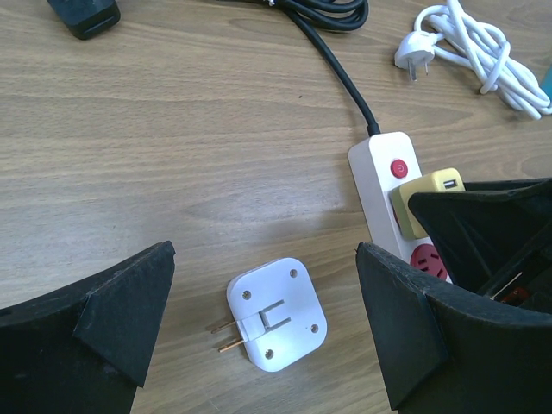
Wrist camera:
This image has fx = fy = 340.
Q1. If the white adapter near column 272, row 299 is going to bump into the black plug by moving sideways, it has to move which way in the picture, left or right?
A1. left

Q2. Which way, right or left, should the black plug be pushed, as seen from the camera, to bring it to the middle of the picture?
A2. right

